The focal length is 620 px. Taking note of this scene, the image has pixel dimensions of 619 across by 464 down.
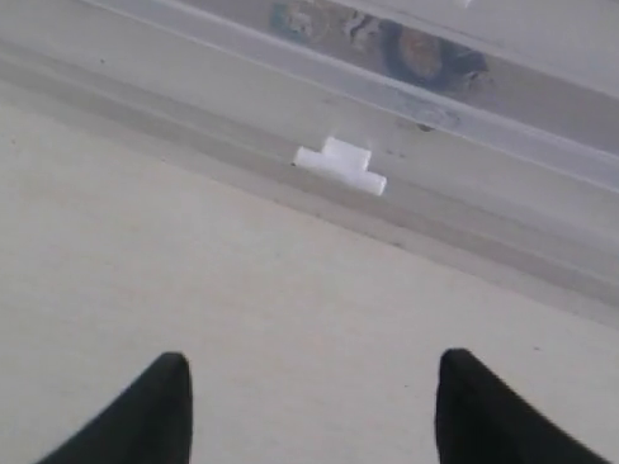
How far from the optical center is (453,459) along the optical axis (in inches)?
4.30

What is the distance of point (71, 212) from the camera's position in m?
0.221

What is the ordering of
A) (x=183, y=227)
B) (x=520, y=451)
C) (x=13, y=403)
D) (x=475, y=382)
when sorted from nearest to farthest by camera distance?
(x=520, y=451) → (x=475, y=382) → (x=13, y=403) → (x=183, y=227)

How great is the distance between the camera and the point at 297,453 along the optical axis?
194 mm

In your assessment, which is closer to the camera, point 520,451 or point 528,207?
point 520,451

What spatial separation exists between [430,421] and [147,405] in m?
0.130

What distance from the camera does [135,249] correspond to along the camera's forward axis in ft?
0.715

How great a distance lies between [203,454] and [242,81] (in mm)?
125

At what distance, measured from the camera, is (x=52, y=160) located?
0.230m

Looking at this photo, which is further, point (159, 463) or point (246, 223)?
point (246, 223)

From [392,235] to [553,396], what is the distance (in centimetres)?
7.8

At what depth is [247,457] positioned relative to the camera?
0.191 m

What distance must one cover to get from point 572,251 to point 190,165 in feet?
0.485

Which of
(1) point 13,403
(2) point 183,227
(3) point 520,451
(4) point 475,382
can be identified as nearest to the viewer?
(3) point 520,451

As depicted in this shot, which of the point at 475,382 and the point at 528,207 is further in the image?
the point at 528,207

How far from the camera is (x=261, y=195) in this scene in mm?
234

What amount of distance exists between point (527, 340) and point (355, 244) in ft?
0.227

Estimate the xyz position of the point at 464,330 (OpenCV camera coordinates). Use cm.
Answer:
(5.5, 3.4, 21.9)

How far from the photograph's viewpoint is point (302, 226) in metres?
0.230

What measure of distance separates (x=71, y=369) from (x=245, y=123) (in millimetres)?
104

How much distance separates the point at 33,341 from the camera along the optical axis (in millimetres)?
199

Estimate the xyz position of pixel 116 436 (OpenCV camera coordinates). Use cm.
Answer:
(-2.6, 2.8, 8.6)

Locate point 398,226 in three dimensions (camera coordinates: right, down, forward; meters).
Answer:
(0.034, -0.002, 0.235)
